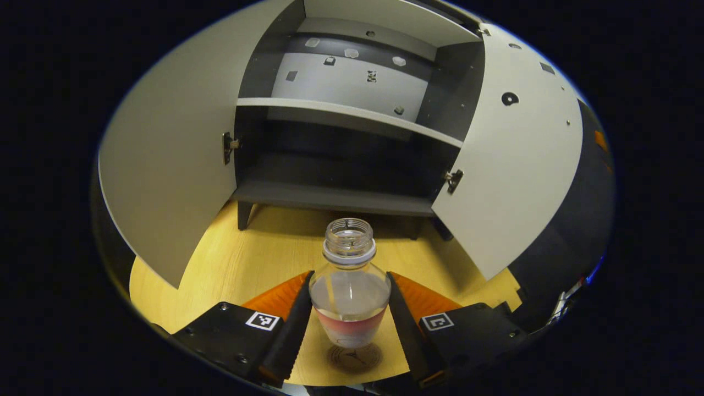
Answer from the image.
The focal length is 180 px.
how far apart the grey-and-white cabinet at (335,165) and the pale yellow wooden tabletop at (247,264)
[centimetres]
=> The distance is about 35 cm.
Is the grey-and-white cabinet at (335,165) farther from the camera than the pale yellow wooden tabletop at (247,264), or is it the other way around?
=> The grey-and-white cabinet is deeper.
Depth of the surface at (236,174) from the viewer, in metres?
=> Looks like 0.28 m.
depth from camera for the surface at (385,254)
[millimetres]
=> The depth is 379 mm.
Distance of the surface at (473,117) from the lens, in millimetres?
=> Depth: 268 mm.
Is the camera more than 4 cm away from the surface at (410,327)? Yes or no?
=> yes
